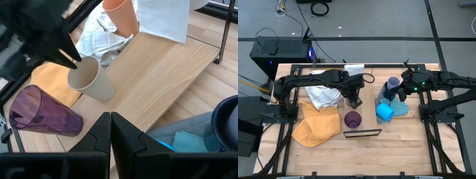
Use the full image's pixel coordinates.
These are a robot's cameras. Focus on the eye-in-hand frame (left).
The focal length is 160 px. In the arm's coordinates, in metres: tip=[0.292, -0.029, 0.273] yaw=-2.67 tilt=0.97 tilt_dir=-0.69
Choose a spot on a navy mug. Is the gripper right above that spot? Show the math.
Navy mug: pixel (226, 130)
Going straight down, the gripper lands at: (170, 156)
Offset right in the picture: about 0.089 m
Offset up in the picture: about 0.025 m
Picture right, in the arm's axes = (cos(yaw), sin(yaw)) = (cos(-2.67), sin(-2.67)) = (-0.891, -0.454)
Picture up, in the arm's axes = (-sin(yaw), cos(yaw)) = (0.454, -0.891)
Move = offset right * picture right + offset up * picture up = 0.089 * (-0.891, -0.454) + 0.025 * (0.454, -0.891) = (-0.068, -0.063) m
Target = tip + move = (0.292, -0.029) + (-0.068, -0.063) = (0.224, -0.092) m
Distance to move = sqrt((-0.068)^2 + (-0.063)^2) = 0.093 m
Lined up (within 0.02 m)? 0.093 >= 0.02, so no
